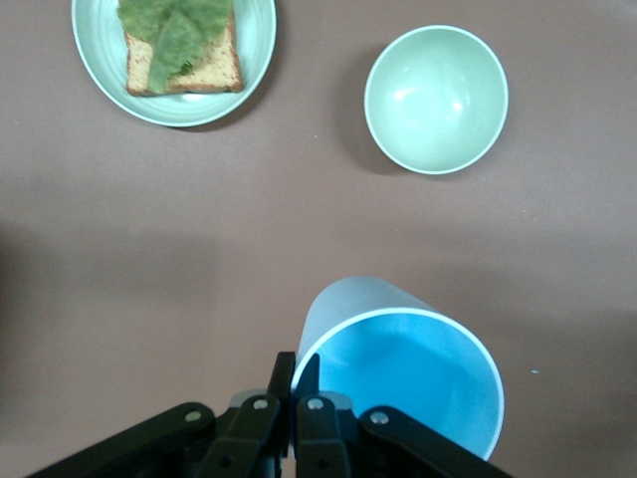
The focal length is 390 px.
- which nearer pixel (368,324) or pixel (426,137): pixel (368,324)
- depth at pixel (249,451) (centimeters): 9.0
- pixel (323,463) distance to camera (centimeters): 8.6
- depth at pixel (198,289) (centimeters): 44.2
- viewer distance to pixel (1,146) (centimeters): 41.7
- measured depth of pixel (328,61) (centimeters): 40.7
